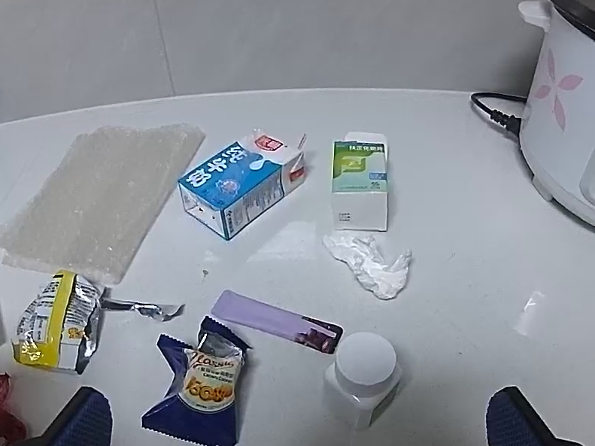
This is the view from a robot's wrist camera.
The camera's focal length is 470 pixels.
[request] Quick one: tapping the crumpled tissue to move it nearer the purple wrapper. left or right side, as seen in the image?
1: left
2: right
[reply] 2
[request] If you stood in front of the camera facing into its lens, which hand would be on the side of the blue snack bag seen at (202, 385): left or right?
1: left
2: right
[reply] 2
